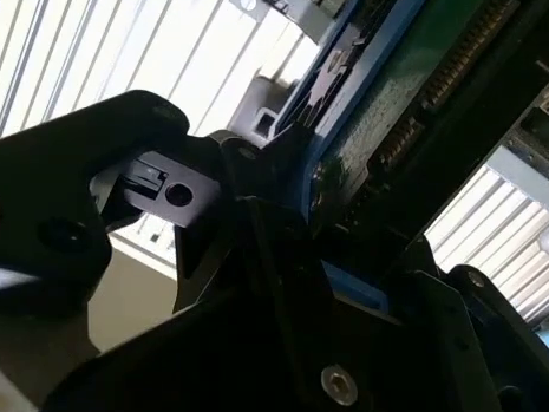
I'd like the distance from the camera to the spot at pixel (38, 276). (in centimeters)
6.6 cm.
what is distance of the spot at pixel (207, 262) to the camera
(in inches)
4.0 in.
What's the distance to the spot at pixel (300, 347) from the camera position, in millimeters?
70 mm.
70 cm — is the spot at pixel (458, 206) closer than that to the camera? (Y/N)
Y.
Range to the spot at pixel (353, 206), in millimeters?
107 mm.
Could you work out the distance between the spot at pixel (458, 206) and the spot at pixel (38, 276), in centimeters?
48.0 cm.
